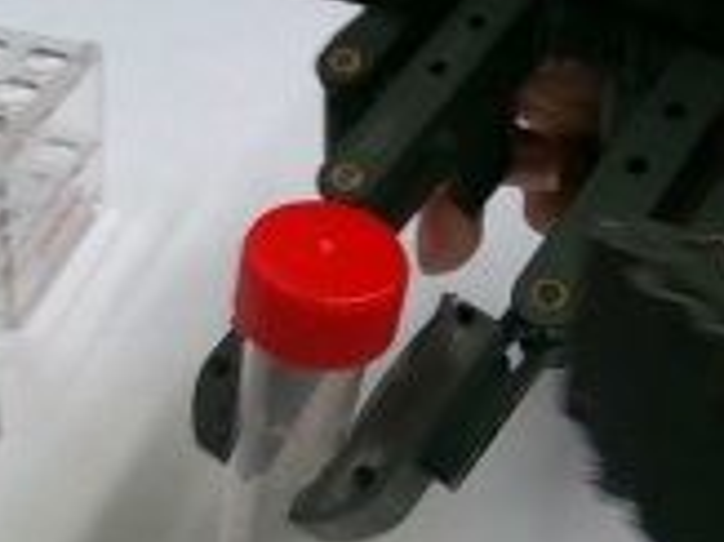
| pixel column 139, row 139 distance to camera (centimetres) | 42 |
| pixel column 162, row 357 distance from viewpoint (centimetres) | 32 |
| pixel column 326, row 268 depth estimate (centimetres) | 12 |
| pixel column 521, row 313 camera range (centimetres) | 14 |
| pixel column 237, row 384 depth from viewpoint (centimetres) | 15 |
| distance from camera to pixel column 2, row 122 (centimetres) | 30 |
